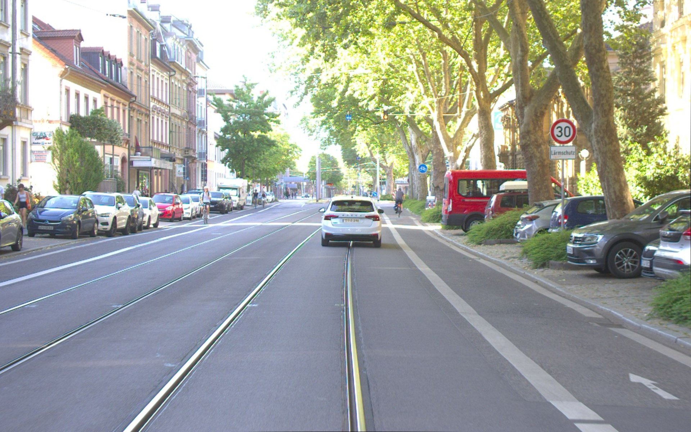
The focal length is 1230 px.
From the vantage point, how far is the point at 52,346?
12498 millimetres

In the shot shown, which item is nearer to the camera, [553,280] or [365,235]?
[553,280]

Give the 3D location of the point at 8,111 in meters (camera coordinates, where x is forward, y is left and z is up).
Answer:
(52.04, 14.15, 4.21)

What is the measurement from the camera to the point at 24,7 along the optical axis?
188 feet

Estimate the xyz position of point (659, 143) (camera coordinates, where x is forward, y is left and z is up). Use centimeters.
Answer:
(5638, -1446, 308)

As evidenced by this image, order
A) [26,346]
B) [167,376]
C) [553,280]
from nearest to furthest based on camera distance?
1. [167,376]
2. [26,346]
3. [553,280]

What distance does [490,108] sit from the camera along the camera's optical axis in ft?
175

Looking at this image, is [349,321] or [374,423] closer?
[374,423]

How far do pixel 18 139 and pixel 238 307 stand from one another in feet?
139

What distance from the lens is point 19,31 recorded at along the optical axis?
186 feet

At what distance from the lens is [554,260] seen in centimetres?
2662

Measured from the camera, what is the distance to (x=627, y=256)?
923 inches

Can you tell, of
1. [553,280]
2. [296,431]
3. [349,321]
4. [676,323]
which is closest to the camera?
[296,431]

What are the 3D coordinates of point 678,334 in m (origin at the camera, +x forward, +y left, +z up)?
(14.88, -4.05, -1.47)

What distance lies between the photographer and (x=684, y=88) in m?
62.7

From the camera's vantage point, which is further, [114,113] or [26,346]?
[114,113]

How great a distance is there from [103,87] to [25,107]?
72.7 ft

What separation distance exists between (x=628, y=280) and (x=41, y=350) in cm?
1371

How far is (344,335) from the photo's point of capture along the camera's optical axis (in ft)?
43.7

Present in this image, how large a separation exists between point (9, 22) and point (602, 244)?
38087mm

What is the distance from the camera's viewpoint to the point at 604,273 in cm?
2505

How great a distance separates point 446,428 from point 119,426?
2.18 meters

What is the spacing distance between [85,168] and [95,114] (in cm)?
455
